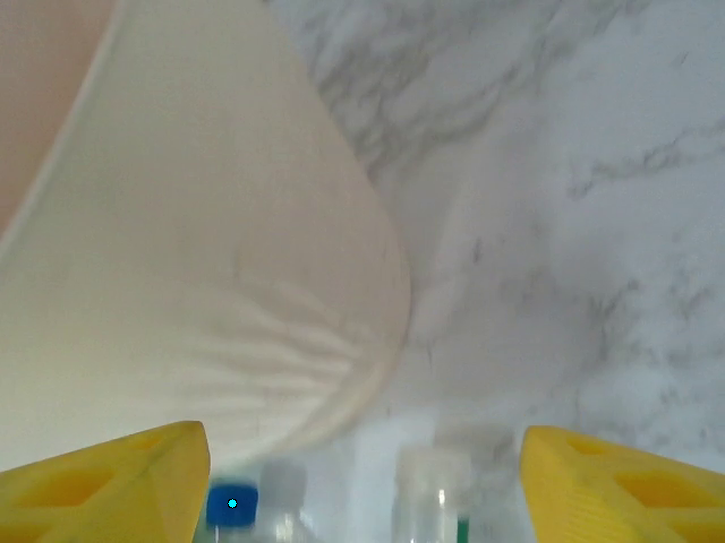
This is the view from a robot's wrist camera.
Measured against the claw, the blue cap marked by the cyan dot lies left.
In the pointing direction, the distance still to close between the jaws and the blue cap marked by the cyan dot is 112 mm.
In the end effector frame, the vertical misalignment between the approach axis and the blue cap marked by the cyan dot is 162 mm down.
